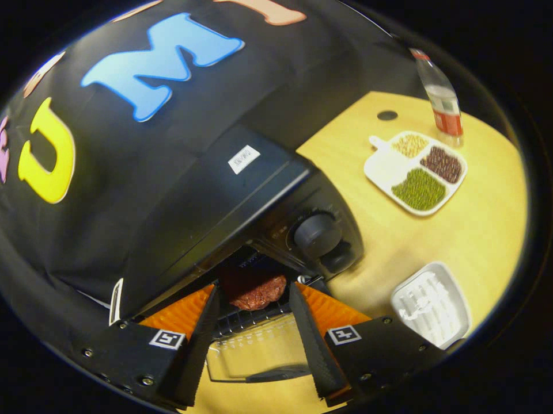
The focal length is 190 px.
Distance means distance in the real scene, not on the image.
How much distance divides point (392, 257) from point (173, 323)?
25.1cm

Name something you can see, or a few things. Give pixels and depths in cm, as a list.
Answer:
- black electric oven [247, 200]: 13.2 cm

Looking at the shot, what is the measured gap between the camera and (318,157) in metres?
0.404

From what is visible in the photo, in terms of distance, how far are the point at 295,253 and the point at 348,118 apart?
440mm

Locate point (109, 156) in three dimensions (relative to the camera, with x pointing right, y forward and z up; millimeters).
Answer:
(-389, 289, 144)

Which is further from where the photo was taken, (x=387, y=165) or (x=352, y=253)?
(x=387, y=165)

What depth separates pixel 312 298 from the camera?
0.113 metres

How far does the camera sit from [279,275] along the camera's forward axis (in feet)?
0.664

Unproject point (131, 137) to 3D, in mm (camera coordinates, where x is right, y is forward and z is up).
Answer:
(-319, 294, 187)

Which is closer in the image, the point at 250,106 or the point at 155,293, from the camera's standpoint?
the point at 155,293

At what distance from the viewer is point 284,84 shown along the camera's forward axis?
0.341m

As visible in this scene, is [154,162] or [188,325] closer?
[188,325]

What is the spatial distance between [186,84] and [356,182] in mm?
412

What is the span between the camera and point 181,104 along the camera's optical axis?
0.302 metres

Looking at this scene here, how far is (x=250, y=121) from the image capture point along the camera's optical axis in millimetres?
374

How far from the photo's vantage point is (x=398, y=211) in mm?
231

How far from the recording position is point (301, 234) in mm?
131

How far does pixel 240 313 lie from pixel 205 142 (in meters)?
0.386
